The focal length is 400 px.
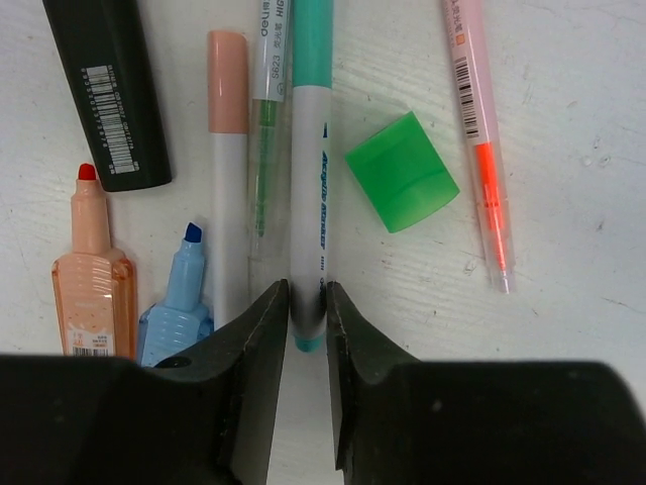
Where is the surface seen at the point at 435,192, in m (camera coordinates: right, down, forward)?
(0.036, -0.018, 0.125)

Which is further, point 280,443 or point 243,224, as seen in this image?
point 280,443

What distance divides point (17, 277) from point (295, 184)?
11.7 cm

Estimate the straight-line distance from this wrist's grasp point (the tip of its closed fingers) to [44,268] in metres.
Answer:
0.10

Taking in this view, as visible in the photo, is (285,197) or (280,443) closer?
(285,197)

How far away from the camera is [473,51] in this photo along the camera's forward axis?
0.399 ft

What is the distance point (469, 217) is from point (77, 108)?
135 mm

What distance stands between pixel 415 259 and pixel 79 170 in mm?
121

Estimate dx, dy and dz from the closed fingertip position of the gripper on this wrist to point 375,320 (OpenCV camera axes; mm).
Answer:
(26, 11, 2)

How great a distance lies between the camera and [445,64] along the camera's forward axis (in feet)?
0.41

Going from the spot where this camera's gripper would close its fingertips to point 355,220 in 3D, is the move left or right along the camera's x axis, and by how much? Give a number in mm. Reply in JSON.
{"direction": "right", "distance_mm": 18}

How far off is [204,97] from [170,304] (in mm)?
74

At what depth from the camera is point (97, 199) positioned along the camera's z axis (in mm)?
136

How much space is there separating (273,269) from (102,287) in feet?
0.20

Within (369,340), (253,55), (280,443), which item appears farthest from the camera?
(280,443)

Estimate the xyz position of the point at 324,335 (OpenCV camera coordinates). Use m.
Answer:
(0.000, 0.034, 0.152)

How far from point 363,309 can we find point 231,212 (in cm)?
6.1

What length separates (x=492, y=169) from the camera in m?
0.13

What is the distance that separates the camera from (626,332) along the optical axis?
14.9 cm

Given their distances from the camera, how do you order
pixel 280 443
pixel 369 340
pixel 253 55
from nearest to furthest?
1. pixel 369 340
2. pixel 253 55
3. pixel 280 443

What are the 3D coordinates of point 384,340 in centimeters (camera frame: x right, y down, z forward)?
(1.4, 2.1, 9.2)

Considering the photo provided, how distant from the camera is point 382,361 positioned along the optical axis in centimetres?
7.8

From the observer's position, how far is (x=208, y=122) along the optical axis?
130 millimetres

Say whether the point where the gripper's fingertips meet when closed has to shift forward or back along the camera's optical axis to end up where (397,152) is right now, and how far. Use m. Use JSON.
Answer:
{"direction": "back", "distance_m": 0.026}

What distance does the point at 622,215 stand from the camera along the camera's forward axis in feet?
0.45

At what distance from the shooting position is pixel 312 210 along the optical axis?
13.3cm
